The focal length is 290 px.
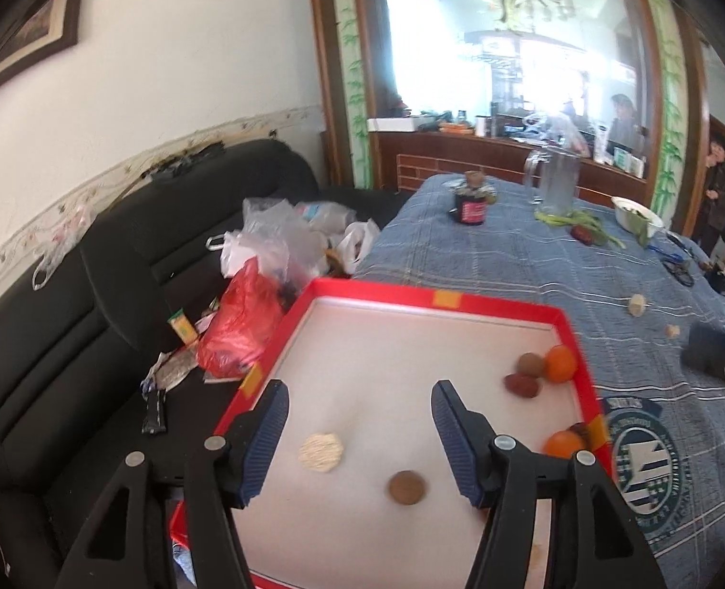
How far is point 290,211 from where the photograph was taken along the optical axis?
766 mm

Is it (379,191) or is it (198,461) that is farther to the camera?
(379,191)

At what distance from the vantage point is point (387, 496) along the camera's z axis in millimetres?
145

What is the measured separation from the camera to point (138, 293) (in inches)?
26.41

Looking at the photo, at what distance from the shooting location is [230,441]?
71mm

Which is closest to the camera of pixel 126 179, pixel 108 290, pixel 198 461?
pixel 198 461

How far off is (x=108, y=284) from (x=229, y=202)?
0.51 metres

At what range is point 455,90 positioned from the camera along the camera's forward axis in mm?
1061

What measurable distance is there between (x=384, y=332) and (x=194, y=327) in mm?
755

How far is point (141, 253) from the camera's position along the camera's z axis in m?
0.69

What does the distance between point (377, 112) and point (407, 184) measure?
367mm

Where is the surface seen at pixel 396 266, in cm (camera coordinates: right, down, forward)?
(4.1, -3.5, 36.1)

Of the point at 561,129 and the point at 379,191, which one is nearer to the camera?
the point at 561,129

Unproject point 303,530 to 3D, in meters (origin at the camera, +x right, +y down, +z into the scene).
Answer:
(-0.034, 0.134, 0.125)

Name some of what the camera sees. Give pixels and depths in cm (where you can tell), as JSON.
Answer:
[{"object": "orange", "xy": [561, 363], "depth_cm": 19.4}, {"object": "red fruit among green stalks", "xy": [584, 234], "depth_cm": 40.0}, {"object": "person", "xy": [719, 191]}, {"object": "brown round fruit", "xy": [407, 487], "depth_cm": 13.5}, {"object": "dark jar", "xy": [471, 208], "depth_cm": 45.1}, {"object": "white bowl", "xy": [651, 220]}]

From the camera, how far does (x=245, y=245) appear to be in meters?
0.70

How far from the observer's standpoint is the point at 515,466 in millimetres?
59

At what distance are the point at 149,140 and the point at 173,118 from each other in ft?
0.45
